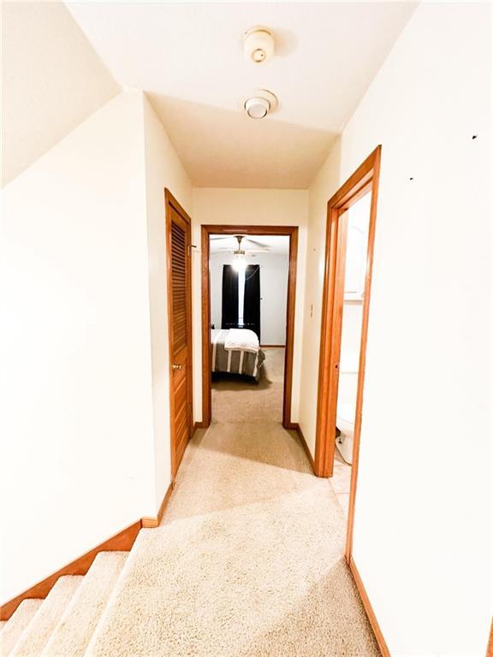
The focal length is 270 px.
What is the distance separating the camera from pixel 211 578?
1358 millimetres

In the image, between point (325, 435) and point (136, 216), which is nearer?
point (136, 216)

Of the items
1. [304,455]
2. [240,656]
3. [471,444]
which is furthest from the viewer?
[304,455]

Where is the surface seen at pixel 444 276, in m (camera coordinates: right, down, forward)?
(0.59, -0.15, 0.81)

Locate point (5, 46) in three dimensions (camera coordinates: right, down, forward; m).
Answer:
(-0.83, -0.97, 0.94)

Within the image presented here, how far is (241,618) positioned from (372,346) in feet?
4.35

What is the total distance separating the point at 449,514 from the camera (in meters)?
0.76

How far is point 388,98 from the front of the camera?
113 centimetres

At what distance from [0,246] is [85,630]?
1.84 meters

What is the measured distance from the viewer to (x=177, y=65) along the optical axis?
1.18m

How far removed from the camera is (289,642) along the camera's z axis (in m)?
1.11

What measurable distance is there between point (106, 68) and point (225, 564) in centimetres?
245

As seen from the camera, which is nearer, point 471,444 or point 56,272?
point 471,444

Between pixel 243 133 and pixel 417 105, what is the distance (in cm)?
105

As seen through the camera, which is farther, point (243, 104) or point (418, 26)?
point (243, 104)

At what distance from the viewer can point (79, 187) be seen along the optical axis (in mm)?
1366

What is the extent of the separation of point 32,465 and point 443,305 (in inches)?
83.0

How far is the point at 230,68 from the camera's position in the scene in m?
1.18

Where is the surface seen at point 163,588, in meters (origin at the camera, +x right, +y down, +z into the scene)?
(-0.39, 1.25, 1.31)

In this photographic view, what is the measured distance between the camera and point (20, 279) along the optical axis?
4.57 feet

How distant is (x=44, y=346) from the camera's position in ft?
4.74

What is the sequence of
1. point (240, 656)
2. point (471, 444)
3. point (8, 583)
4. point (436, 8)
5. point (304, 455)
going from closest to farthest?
point (471, 444)
point (436, 8)
point (240, 656)
point (8, 583)
point (304, 455)

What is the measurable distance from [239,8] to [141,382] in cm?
160
